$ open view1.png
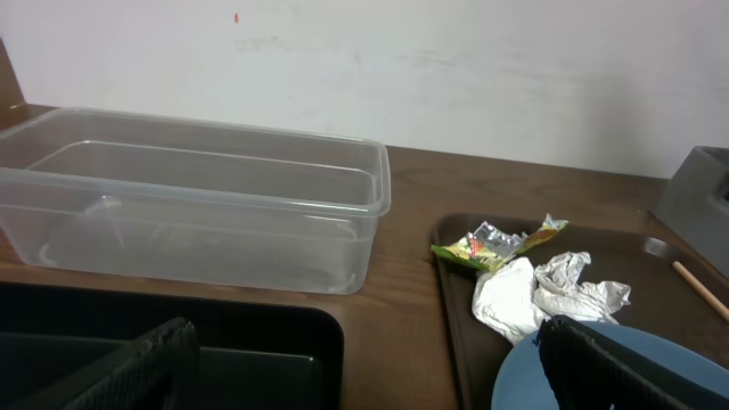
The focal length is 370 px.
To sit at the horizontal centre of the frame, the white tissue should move left.
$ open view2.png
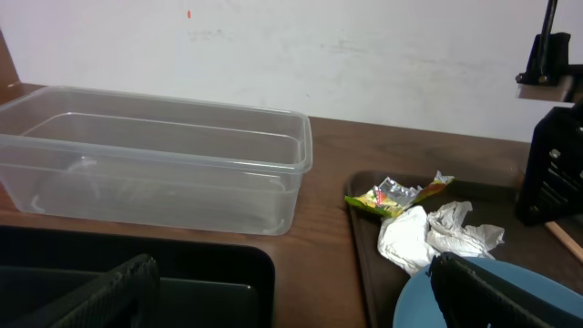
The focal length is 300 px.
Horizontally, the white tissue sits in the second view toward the right.
